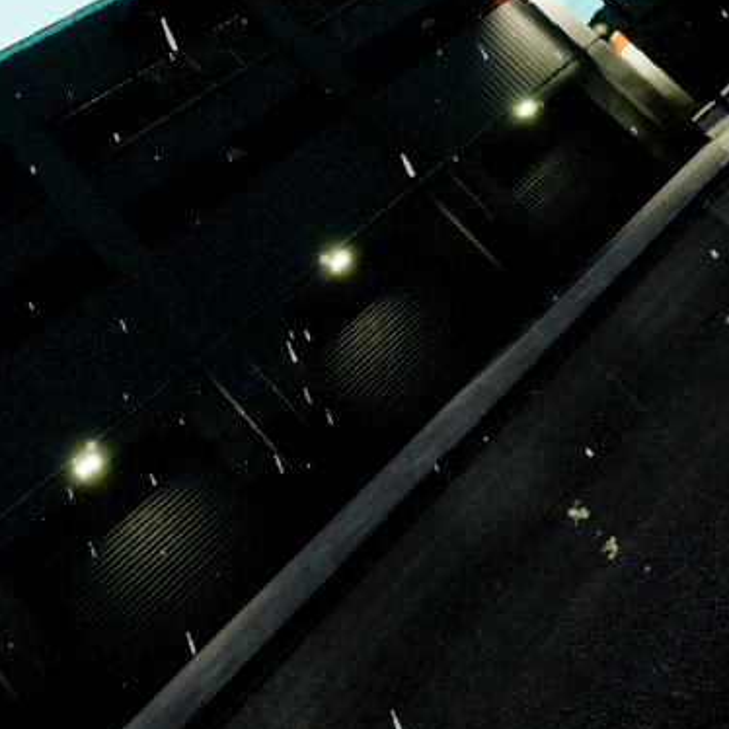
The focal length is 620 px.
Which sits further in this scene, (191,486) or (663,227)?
(191,486)

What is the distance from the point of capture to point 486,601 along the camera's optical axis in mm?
5170

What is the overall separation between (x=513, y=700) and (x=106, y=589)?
40.3ft

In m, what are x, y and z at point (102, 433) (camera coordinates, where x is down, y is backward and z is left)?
(1.56, -14.17, 6.07)

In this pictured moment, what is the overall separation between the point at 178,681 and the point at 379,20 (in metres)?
18.6

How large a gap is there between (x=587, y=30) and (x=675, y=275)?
14.9 m

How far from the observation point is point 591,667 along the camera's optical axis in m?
3.48

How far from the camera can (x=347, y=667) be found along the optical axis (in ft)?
21.0

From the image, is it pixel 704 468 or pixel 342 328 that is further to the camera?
pixel 342 328

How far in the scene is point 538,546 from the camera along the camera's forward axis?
526 centimetres

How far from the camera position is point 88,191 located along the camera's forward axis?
1527cm

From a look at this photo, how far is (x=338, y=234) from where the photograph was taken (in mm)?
16744

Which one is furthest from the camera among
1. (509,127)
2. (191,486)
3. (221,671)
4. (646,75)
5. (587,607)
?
(646,75)

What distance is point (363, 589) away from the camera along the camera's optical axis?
8423mm

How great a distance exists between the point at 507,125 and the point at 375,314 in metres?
7.57

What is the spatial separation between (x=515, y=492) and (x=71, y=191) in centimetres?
1358

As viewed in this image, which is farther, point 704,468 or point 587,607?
point 704,468

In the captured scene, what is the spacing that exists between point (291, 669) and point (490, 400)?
5.54 m

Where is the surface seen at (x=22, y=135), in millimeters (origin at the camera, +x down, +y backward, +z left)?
(-5962, -15239, 8898)

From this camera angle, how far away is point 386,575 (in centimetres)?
809

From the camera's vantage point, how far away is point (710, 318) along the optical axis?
6.66 metres

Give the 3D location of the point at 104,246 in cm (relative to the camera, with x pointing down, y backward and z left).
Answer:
(-297, -1502, 653)

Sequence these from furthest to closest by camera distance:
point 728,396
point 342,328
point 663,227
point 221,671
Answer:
point 342,328 > point 663,227 > point 221,671 > point 728,396
